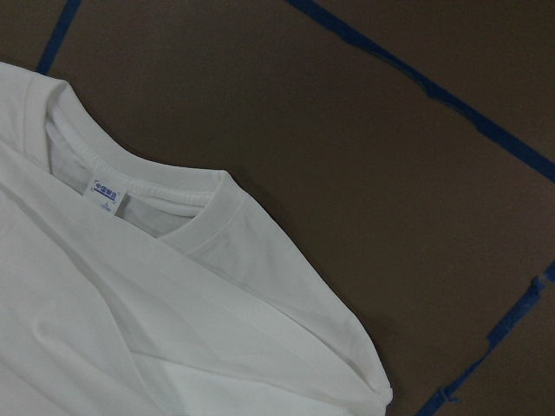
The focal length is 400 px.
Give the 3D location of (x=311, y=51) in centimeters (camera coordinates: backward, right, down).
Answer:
(-27.9, 2.3, -10.8)

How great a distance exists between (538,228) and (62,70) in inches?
14.41

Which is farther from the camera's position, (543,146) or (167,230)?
(167,230)

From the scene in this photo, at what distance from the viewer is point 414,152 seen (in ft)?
0.912

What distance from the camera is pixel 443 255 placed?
0.285 meters

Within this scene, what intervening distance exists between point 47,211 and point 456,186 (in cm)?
31.7

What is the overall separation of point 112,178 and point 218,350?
0.160 meters

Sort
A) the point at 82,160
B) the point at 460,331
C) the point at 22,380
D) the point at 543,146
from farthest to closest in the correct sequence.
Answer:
1. the point at 22,380
2. the point at 82,160
3. the point at 460,331
4. the point at 543,146

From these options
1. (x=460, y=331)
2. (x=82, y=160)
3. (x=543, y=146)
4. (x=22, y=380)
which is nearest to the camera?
(x=543, y=146)

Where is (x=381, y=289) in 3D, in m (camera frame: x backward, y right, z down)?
(-0.296, 0.076, 0.062)

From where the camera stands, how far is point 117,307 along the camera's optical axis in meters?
0.329

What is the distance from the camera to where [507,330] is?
28.6cm

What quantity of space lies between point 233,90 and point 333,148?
8.4 cm

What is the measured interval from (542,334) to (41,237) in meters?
0.392

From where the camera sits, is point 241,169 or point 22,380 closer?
point 241,169

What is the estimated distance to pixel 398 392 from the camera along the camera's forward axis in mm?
307

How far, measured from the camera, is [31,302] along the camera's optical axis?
0.340 meters

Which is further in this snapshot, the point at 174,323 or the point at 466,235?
the point at 174,323

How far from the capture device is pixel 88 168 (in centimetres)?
31.7

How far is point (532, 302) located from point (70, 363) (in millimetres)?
365

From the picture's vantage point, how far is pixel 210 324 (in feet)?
1.042

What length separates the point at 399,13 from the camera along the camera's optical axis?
26.6 cm

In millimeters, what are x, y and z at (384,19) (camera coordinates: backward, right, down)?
(-268, 71, -125)
